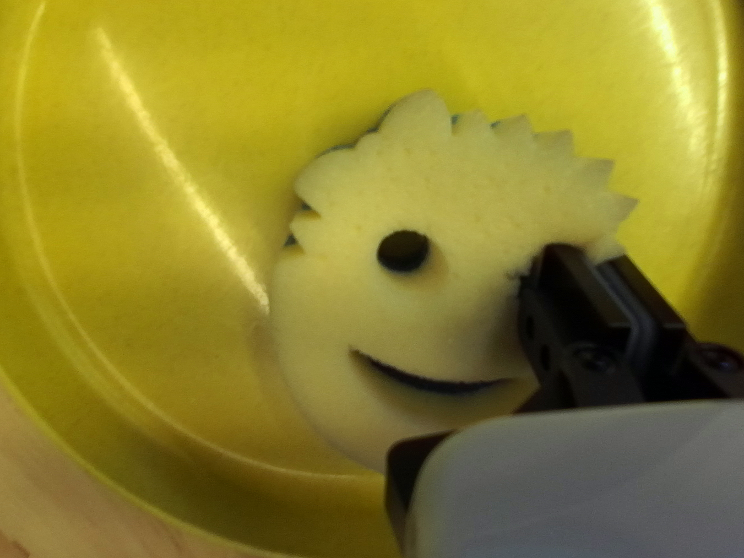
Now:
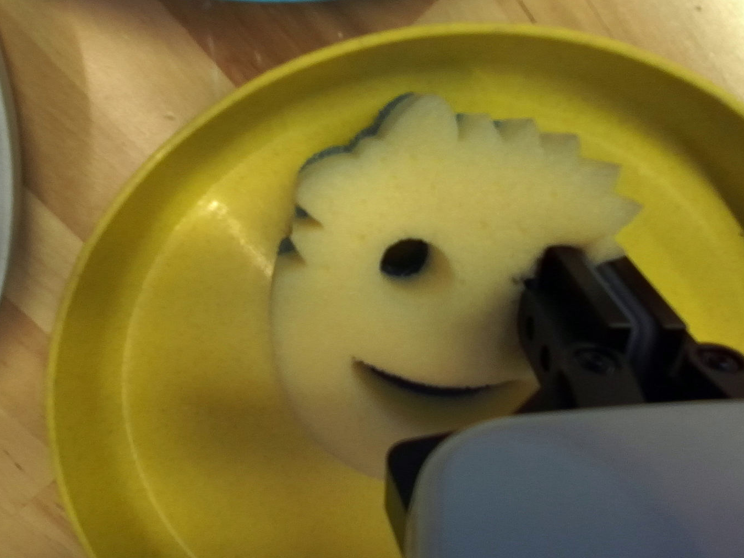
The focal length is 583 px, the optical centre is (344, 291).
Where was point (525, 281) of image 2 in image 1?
moved
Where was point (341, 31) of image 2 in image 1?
out of view
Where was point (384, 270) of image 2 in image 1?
moved
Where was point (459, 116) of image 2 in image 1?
moved
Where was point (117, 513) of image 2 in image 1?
out of view
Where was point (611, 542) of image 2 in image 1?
on the gripper
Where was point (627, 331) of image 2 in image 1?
on the gripper
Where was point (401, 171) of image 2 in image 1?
moved
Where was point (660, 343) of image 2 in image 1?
on the gripper
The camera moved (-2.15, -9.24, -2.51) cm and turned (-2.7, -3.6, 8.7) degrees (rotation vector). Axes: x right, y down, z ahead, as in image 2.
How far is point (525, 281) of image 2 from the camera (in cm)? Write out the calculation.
In image 1: it moved, so can't triangulate
Depth by eye ≈ 14.9 cm
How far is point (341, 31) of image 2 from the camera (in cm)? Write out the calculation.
In image 1: out of view, so can't triangulate
Depth by eye ≈ 16.7 cm
